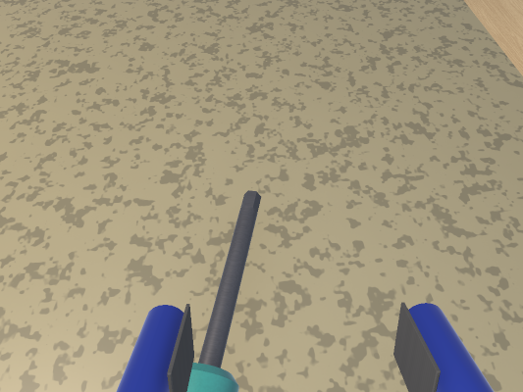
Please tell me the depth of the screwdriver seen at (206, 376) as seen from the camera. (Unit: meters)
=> It's about 0.132 meters away.
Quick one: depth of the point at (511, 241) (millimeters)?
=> Looks like 189 millimeters.
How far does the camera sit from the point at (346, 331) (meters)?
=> 0.165 meters from the camera.
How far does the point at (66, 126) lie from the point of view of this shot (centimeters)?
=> Approximately 24.4 centimeters.
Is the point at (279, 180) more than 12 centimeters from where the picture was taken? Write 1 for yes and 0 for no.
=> 1
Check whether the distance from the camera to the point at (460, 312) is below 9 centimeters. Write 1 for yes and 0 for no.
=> 0
